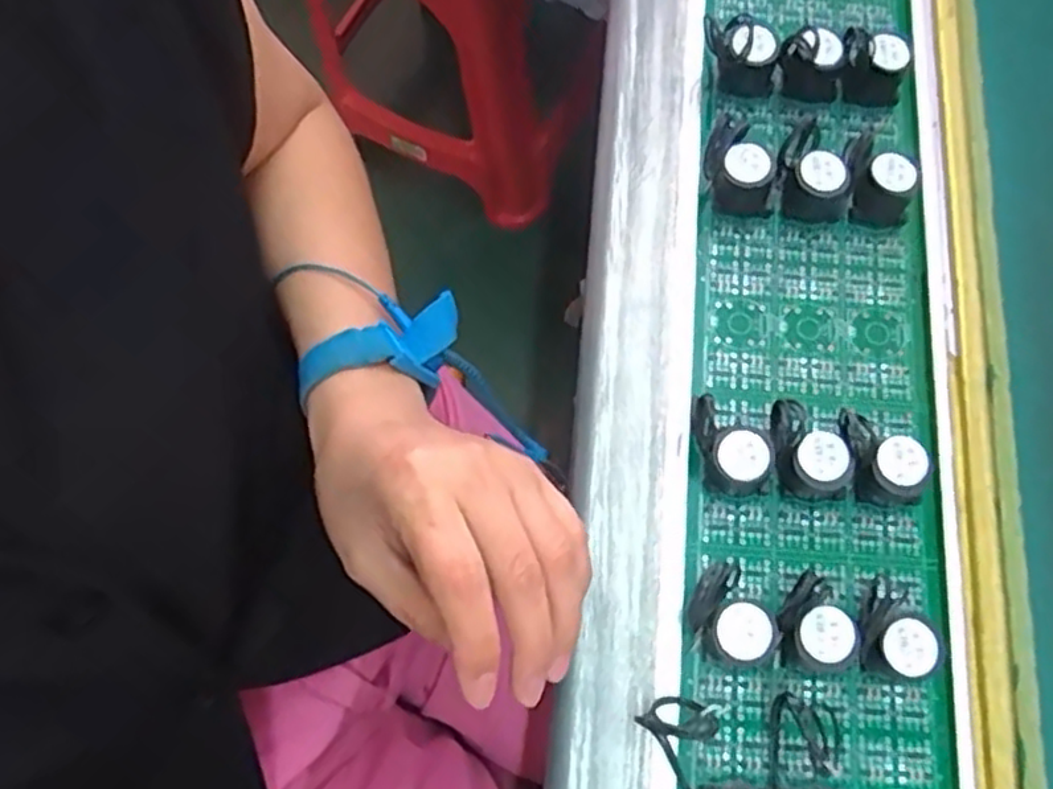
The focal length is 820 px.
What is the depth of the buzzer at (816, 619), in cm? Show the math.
Opposite edges: (812, 568), (812, 671)
Physical size ≈ 4.0 cm
Apparent size = 671 - 568 = 103 px
Distance = focal length · physical size / apparent size = 820 · 4.0 / 103 = 31.8 cm
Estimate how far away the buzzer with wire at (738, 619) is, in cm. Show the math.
Opposite edges: (704, 570), (767, 660)
Physical size ≈ 4.3 cm
Apparent size = √((767 - 704)² + (660 - 570)²) = 110 px
Distance = focal length · physical size / apparent size = 820 · 4.3 / 110 = 32.1 cm
